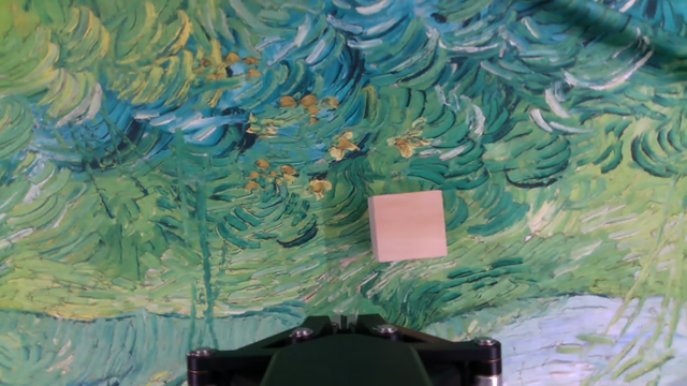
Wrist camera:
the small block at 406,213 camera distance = 42.3 cm
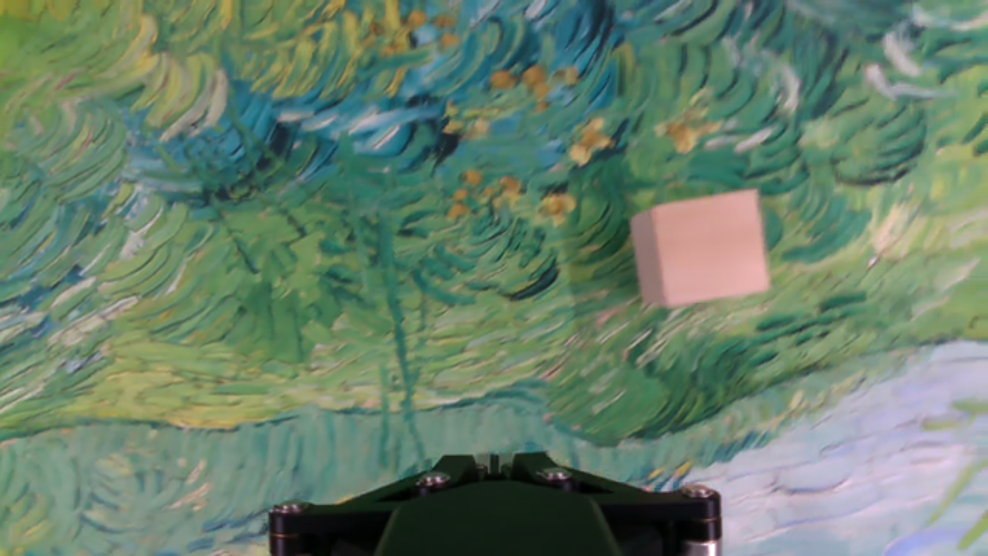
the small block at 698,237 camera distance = 40.4 cm
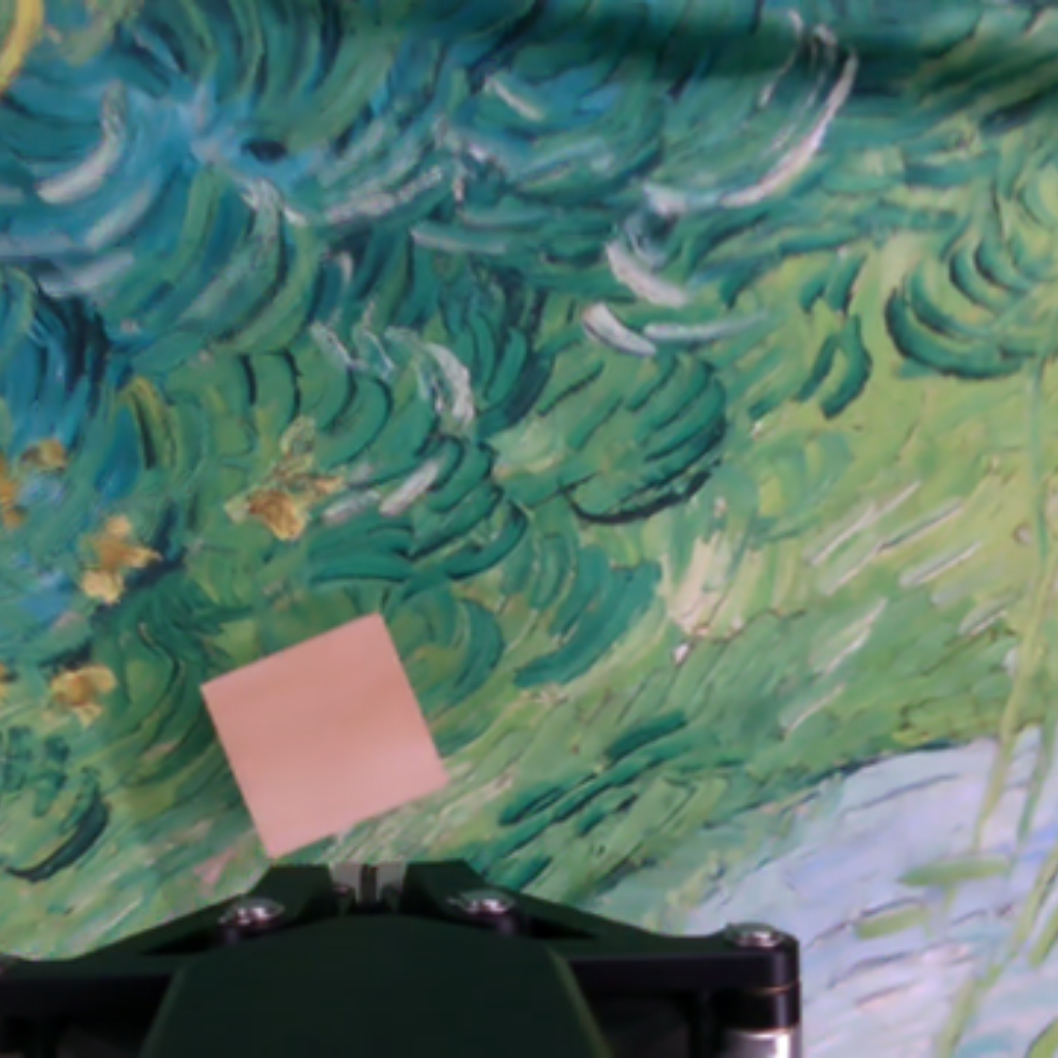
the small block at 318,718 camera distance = 41.2 cm
